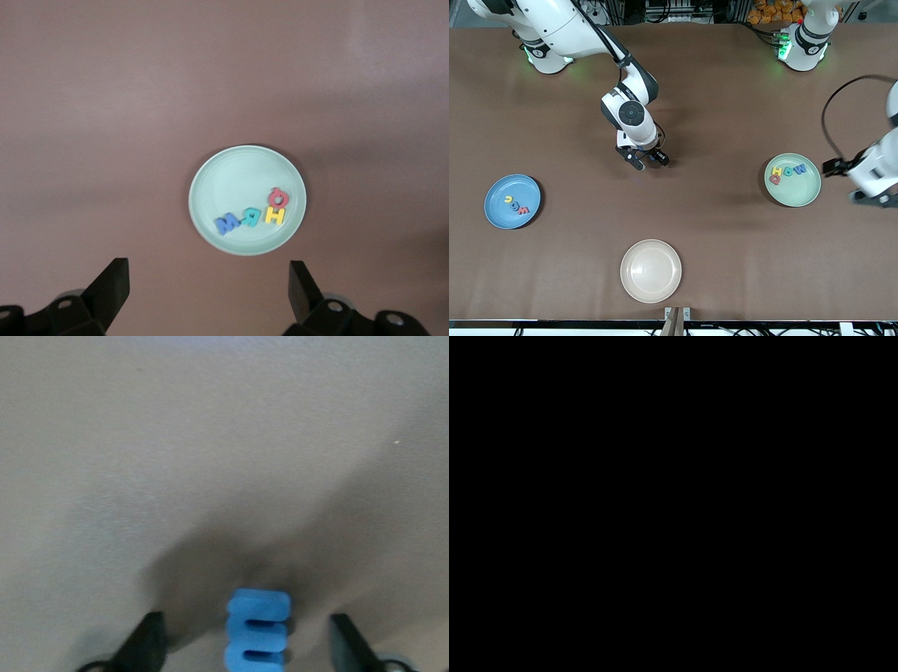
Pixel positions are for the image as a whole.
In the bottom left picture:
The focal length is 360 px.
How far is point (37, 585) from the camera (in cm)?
14.8
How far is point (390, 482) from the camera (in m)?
0.133
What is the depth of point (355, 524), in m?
0.137
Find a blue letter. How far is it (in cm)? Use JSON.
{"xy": [256, 633], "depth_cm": 13.8}
